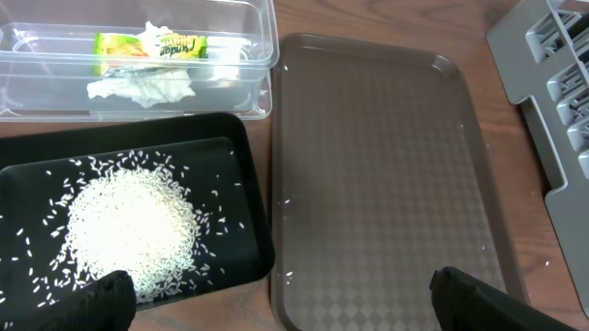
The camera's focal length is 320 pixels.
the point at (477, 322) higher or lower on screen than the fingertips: lower
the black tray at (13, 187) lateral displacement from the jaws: left: 10.9 inches
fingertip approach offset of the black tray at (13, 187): 8.3 inches
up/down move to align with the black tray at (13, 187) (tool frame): down: 3.2 inches
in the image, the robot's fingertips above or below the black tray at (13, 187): below
